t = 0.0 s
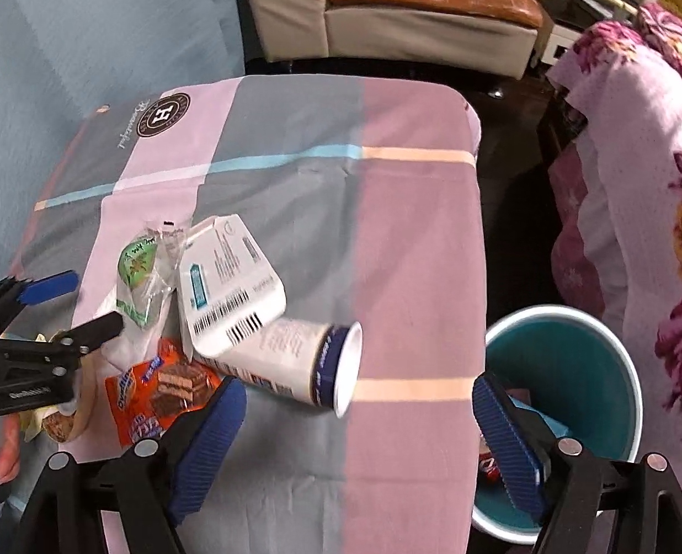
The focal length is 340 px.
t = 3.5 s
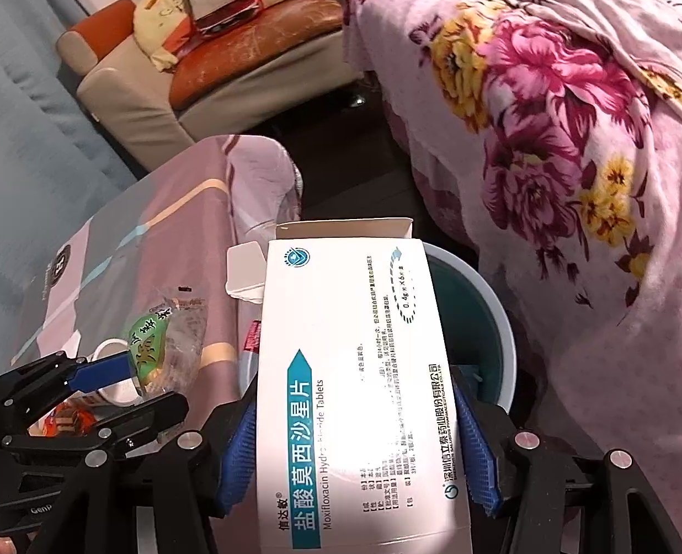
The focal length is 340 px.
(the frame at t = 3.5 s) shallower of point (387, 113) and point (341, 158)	point (387, 113)
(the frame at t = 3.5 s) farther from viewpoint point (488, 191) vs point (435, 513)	point (488, 191)
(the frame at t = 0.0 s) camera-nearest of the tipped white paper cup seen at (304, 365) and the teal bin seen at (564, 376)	the tipped white paper cup
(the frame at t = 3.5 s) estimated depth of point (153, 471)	0.07m
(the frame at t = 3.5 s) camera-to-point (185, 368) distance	0.16m
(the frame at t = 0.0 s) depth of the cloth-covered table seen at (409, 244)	0.26m
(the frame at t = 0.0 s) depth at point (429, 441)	0.21m
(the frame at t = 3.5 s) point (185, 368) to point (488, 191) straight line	0.27m
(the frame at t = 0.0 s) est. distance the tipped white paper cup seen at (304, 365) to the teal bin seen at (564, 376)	0.35m
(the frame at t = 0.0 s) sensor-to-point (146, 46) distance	0.50m
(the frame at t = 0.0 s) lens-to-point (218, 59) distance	0.75m
